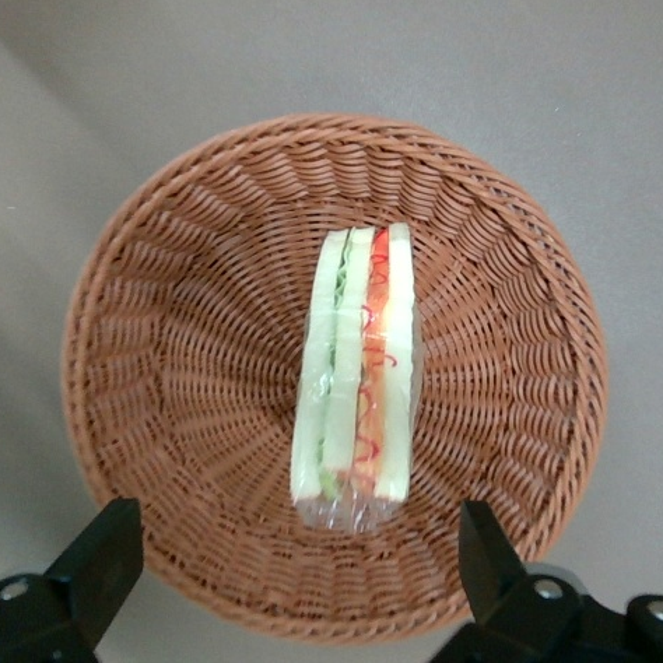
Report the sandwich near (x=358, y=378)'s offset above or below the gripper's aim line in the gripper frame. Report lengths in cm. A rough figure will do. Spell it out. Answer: Up two centimetres.
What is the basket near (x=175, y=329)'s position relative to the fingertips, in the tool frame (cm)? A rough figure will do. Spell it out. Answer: Left nine centimetres, up three centimetres, forward eighteen centimetres.
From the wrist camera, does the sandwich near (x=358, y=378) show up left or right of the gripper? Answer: Right.
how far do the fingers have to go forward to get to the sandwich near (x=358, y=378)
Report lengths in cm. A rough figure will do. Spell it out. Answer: Eight centimetres.
